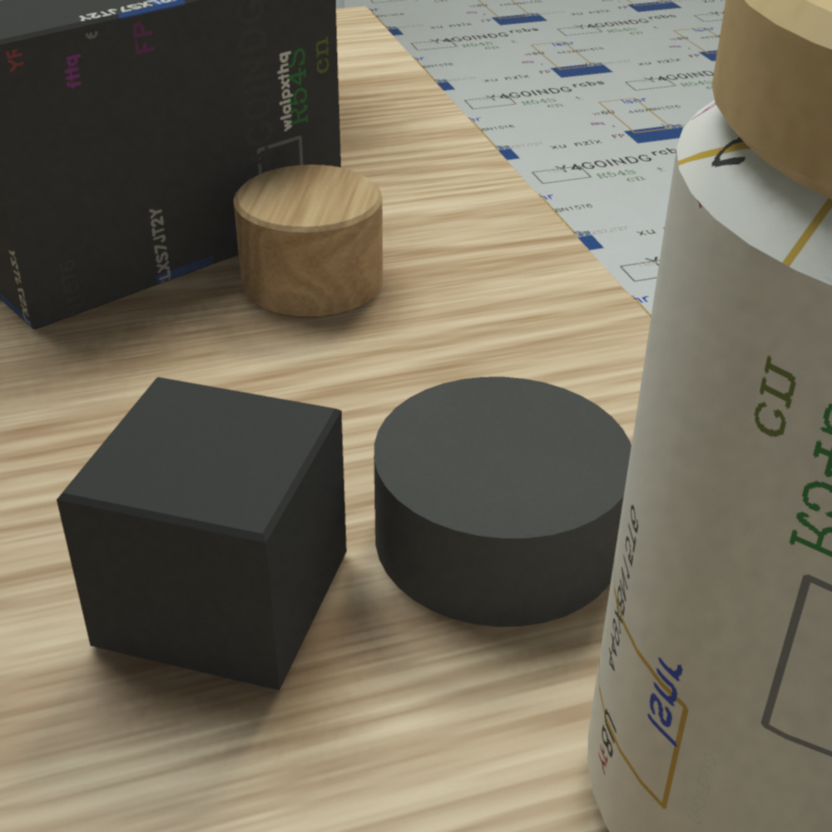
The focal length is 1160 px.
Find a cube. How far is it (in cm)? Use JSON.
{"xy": [209, 529], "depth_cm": 17.4}
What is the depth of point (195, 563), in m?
0.18
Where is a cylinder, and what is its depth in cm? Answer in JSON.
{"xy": [309, 240], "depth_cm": 27.4}
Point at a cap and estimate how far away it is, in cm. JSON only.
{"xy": [499, 499], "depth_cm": 20.0}
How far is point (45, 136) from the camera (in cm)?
26.0
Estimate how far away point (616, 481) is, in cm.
20.4
